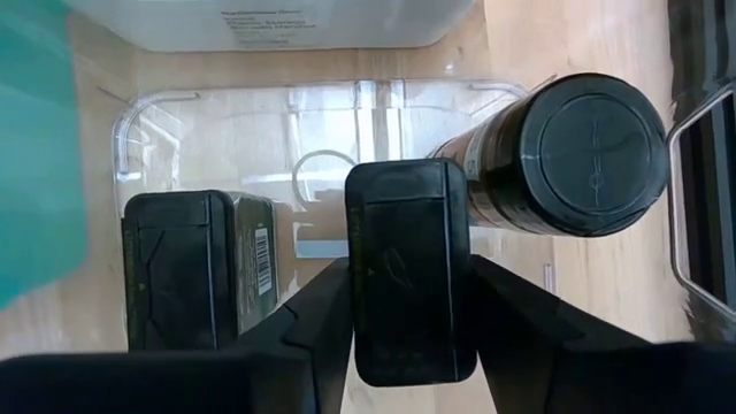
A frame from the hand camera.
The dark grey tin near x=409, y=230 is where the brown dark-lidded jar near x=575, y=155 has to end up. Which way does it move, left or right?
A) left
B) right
A
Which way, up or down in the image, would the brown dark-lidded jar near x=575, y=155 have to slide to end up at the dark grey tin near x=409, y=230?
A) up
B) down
B
